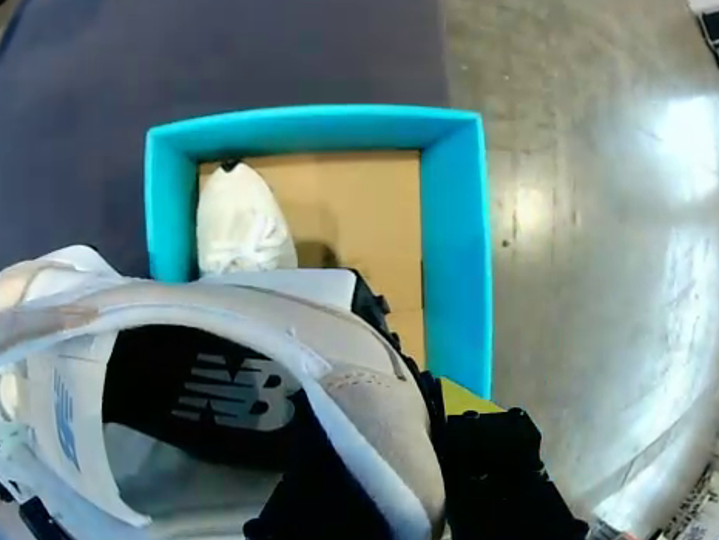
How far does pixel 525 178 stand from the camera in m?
1.294

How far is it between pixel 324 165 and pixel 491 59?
1318 mm

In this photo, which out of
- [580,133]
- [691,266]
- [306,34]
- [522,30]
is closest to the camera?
[306,34]

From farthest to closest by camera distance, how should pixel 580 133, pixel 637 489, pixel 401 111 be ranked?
pixel 637 489, pixel 580 133, pixel 401 111

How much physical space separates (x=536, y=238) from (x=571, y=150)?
0.537 meters

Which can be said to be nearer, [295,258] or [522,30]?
[295,258]

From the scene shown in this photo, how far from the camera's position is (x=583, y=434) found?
1679mm

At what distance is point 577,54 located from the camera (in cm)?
125.0

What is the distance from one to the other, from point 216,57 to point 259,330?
0.421m

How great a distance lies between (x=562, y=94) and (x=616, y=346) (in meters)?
1.633

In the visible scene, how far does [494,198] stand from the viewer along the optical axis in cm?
127.9

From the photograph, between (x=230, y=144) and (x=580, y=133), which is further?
(x=580, y=133)

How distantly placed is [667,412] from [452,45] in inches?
155.31

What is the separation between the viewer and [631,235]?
1.506m

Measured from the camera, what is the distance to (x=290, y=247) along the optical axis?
326 millimetres

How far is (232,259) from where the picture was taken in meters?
0.295

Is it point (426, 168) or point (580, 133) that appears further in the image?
point (580, 133)

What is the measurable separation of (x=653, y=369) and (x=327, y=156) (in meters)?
2.999

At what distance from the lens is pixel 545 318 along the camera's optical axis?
143.0 centimetres

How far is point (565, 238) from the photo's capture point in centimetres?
139.0

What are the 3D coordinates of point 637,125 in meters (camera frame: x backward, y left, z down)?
(-1.401, -1.799, -0.977)

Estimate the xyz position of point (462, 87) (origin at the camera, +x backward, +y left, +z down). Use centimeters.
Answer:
(-117.6, -40.8, -78.3)

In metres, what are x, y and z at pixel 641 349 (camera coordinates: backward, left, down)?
(-1.696, -2.058, 0.633)
